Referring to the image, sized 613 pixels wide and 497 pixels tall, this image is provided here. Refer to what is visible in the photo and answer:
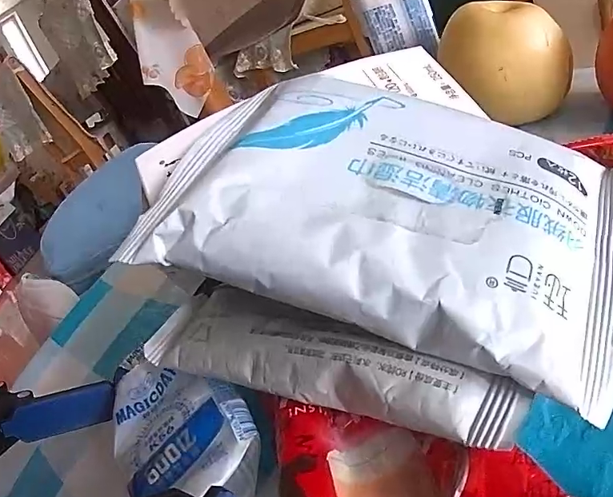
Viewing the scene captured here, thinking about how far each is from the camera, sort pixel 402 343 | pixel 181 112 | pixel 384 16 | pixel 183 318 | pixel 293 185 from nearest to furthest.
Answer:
pixel 402 343 → pixel 293 185 → pixel 183 318 → pixel 384 16 → pixel 181 112

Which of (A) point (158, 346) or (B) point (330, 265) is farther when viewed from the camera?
(A) point (158, 346)

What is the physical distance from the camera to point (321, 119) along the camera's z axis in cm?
15.0

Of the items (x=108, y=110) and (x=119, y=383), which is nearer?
(x=119, y=383)

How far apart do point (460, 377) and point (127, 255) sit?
0.10 meters

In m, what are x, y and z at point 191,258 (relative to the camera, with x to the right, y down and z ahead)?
(-0.030, 0.002, 0.126)

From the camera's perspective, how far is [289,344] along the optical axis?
0.465 ft

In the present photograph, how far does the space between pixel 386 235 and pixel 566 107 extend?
21.3cm

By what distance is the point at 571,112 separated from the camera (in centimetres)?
25.4

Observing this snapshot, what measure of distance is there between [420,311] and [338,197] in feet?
0.13

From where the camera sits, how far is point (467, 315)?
0.10 meters

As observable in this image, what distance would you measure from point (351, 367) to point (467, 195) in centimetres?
5.5

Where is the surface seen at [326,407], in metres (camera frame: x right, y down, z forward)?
(0.005, 0.045, 0.135)

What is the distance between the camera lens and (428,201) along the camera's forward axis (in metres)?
0.12

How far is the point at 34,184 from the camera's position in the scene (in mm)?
3142

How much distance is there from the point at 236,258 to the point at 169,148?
8.4cm

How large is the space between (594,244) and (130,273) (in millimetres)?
304

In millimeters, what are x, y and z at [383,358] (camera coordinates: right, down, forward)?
(19, 27, 119)

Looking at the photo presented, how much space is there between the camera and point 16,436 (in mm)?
183

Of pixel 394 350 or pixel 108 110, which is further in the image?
pixel 108 110

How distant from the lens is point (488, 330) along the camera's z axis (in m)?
0.10

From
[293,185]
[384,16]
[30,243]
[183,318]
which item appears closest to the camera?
[293,185]

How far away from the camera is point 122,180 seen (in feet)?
2.28
